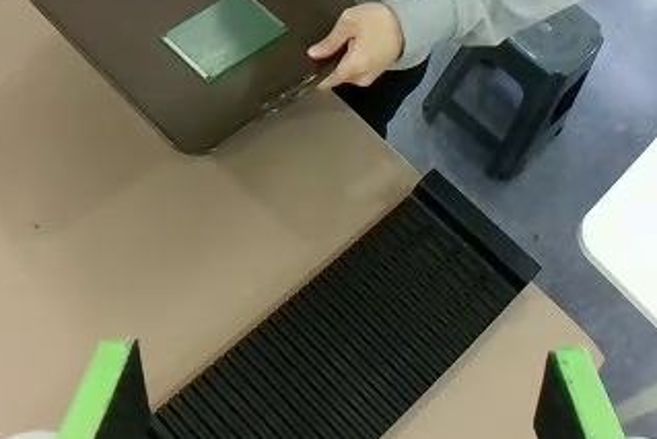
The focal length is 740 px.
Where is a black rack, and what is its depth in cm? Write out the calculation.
Location: (342, 363)
Edge pixels: (281, 306), (391, 426)
Size in pixels = √((391 − 281)² + (426 − 306)²) = 163 px
True size ≈ 17.6 cm
Distance from the camera = focal length × true size / size in pixels = 740 × 17.6 / 163 = 79.9 cm
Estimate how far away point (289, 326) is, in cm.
79.0
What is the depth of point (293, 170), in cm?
90.8
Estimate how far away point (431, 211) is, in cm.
88.2
